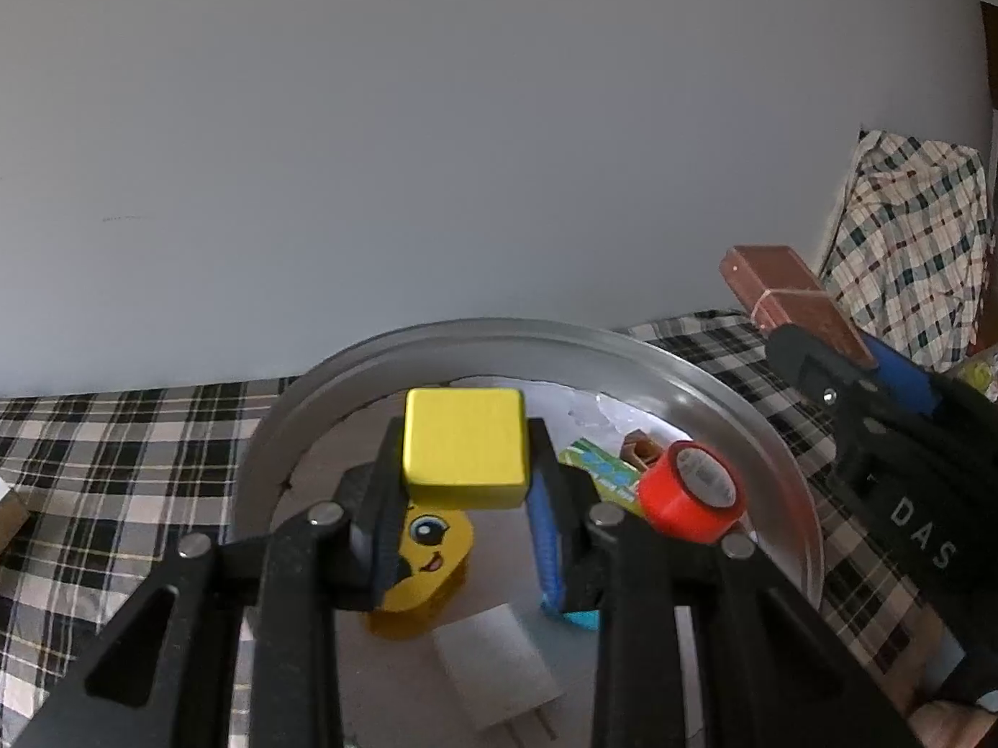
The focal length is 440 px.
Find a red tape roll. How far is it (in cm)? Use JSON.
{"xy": [691, 491], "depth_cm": 17.0}
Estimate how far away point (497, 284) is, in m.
0.35
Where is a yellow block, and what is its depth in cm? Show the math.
Position in the image: (465, 448)
Edge pixels: (402, 449), (528, 449)
Size in pixels = 528 - 402 = 126 px
Physical size: about 2.9 cm
Depth = focal length * physical size / size in pixels = 440 * 2.9 / 126 = 10.1 cm
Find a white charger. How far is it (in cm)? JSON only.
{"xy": [501, 671], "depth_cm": 12.4}
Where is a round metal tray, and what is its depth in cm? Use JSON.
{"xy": [731, 398], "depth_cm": 21.8}
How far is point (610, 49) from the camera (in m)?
0.28
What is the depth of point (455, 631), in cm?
13.8
